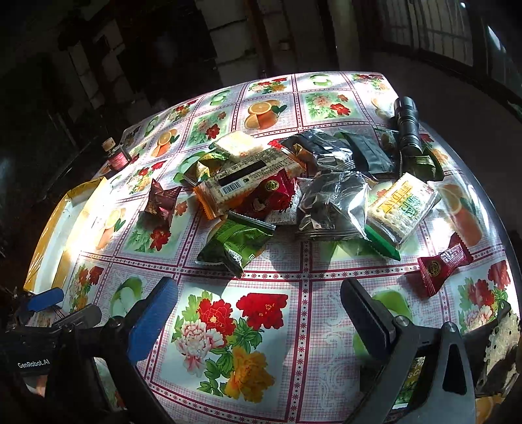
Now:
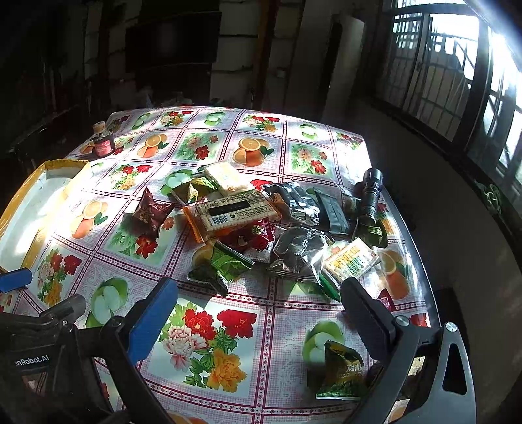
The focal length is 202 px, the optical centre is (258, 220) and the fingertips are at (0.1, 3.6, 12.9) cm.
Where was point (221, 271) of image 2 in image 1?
[232, 245]
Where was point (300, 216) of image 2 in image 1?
[329, 162]
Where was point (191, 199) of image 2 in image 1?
[202, 176]
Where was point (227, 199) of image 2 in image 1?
[239, 164]
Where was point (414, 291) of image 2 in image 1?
[487, 233]
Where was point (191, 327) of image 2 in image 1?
[207, 322]
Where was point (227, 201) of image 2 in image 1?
[240, 167]
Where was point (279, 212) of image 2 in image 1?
[303, 164]
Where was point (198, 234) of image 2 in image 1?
[209, 210]
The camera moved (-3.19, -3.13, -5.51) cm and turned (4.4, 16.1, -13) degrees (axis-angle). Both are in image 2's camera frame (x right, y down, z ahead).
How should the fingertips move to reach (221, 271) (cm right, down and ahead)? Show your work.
Match in image 1: (232, 245)
Lens distortion: small
Corrected for the turn = (232, 245) rotated by (-4.4, -16.1, 13) degrees = (163, 250)
Parallax in x = 163 - 221 = -58 px
Pixels from centre = 163 - 258 = -95 px
Depth = (focal length * move right - pixels from centre * move ahead) / parallax = (202 * (-3.19) - (-95) * (-5.51)) / (-58) = (-644.38 - 523.45) / (-58) = -1167.83 / (-58) = 20.1 cm
Right of the camera ~ -3.9 cm
Down from the camera ~ 5.3 cm
From the fingertips = (right, down, depth) - fingertips = (-3.9, 5.3, 20.1) - (0.1, 3.6, 12.9) = (-4.0, 1.7, 7.2) cm
Between the fingers? no
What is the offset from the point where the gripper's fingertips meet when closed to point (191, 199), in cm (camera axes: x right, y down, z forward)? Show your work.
Match in image 1: (202, 176)
Lens distortion: small
Corrected for the turn = (202, 176) rotated by (-4.4, -16.1, 13) degrees = (147, 168)
Parallax in x = 147 - 191 = -44 px
Pixels from centre = 147 - 258 = -111 px
Depth = (focal length * move right - pixels from centre * move ahead) / parallax = (202 * (-3.19) - (-111) * (-5.51)) / (-44) = (-644.38 - 611.61) / (-44) = -1255.99 / (-44) = 28.5 cm
Right of the camera ~ -9.9 cm
Down from the camera ~ -3.2 cm
From the fingertips = (right, down, depth) - fingertips = (-9.9, -3.2, 28.5) - (0.1, 3.6, 12.9) = (-10.0, -6.8, 15.6) cm
Between the fingers? no
